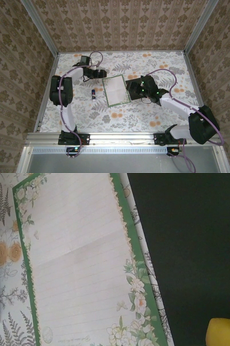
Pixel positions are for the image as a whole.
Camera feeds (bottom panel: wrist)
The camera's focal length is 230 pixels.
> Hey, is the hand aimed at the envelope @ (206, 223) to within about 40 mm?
no
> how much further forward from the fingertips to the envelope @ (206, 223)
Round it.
9 cm
